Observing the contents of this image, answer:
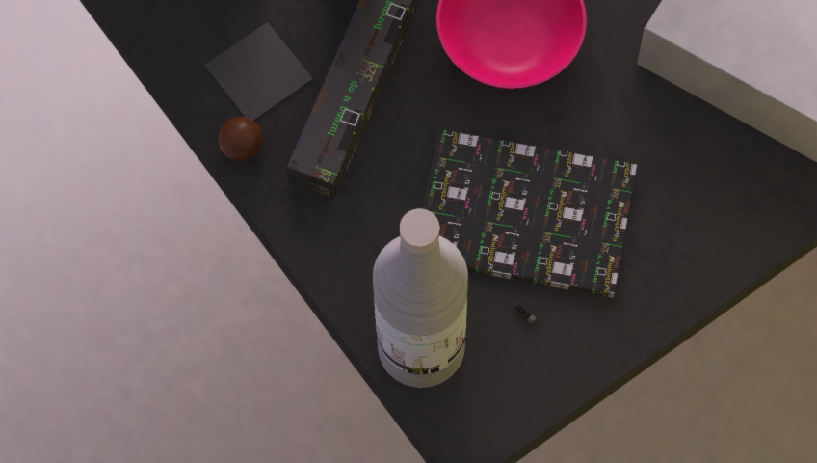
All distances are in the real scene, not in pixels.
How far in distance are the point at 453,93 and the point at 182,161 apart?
2.306ft

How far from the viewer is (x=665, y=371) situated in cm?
271.4

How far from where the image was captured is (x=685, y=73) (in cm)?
214.1

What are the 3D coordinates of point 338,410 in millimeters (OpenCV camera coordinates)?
(-78, 201, 2702)

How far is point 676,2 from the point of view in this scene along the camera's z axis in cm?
211.5

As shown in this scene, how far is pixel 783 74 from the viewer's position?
6.860 ft

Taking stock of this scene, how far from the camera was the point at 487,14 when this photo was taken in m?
2.194

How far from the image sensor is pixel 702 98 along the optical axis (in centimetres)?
216.6

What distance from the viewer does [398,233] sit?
212.8 centimetres

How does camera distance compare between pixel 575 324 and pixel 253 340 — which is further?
pixel 253 340

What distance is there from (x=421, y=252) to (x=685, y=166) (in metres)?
0.413

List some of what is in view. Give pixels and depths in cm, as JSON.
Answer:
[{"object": "book", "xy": [531, 210], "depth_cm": 212.1}, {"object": "bowl", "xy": [512, 38], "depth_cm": 218.6}]

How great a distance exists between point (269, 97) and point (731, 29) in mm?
417

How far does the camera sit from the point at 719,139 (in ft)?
7.071

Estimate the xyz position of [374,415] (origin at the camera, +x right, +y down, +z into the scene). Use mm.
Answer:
(-38, 206, 2700)

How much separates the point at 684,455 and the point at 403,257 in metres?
0.918
